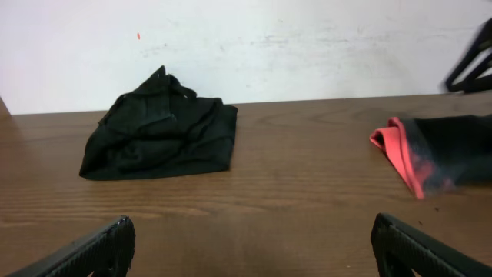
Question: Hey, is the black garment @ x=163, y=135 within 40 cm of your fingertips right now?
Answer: yes

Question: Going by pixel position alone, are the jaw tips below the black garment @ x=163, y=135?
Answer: yes

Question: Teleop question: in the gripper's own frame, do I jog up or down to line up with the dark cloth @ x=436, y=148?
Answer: down

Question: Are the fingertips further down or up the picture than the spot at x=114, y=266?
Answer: up

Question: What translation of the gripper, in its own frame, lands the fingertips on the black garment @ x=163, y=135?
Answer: 12.8 cm to the left, 9.0 cm down and 27.0 cm forward

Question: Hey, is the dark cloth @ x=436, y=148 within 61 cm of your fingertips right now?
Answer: yes

